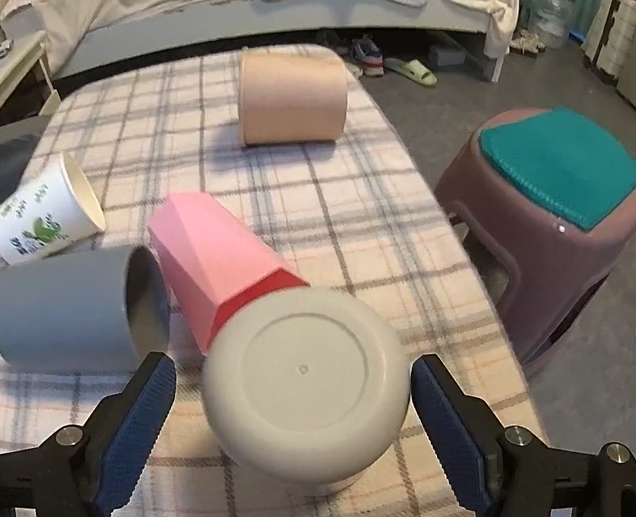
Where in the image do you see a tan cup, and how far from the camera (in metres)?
(294,97), 0.282 metres

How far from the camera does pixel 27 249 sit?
220 millimetres

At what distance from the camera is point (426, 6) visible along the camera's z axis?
1.146 metres

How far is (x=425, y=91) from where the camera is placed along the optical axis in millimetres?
1369

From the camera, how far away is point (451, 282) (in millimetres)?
250

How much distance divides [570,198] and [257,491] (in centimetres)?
43.0

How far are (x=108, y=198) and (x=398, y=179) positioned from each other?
0.248 metres

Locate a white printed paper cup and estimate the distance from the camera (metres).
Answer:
(47, 212), 0.216 metres

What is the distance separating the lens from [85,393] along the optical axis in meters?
0.193

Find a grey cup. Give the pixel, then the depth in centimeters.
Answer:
[76, 312], 15.7 centimeters

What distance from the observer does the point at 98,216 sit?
10.46 inches

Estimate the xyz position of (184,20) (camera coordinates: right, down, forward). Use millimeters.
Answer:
(-415, -771, 1010)

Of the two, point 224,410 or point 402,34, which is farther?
point 402,34

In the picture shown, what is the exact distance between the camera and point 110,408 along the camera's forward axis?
0.251 feet

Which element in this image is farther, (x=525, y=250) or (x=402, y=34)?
(x=402, y=34)

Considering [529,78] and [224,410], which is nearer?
[224,410]

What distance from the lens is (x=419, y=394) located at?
0.347 ft

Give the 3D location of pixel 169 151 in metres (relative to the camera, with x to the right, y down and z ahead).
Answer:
(-0.137, -0.100, 0.331)

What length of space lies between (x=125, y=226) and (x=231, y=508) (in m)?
0.218

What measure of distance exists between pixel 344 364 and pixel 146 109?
39.2cm

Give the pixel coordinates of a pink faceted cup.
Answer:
(219, 262)
